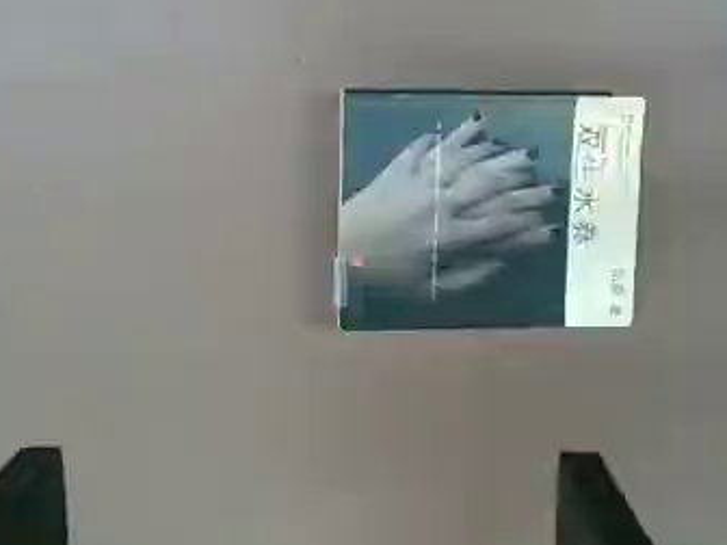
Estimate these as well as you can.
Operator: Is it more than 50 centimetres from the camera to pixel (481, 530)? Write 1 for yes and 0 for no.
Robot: 1
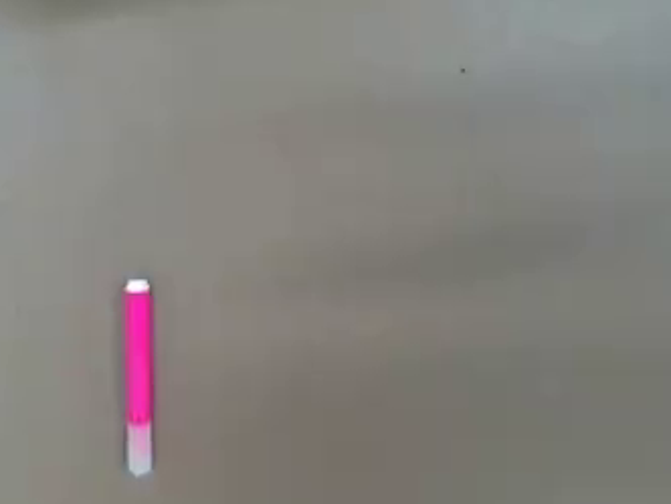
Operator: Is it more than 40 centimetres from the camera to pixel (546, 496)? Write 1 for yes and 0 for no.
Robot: 1
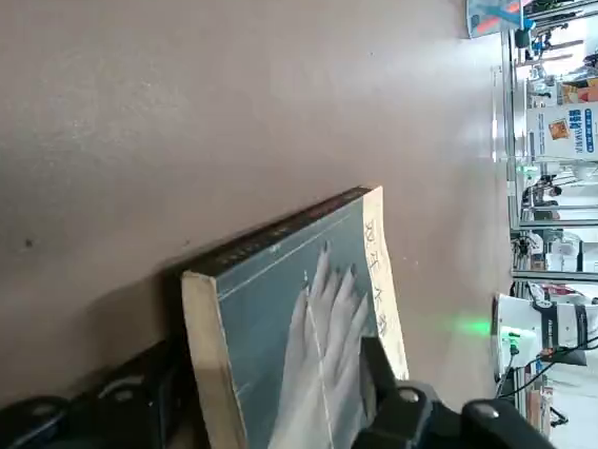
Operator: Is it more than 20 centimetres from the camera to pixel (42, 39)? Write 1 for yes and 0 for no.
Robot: 0
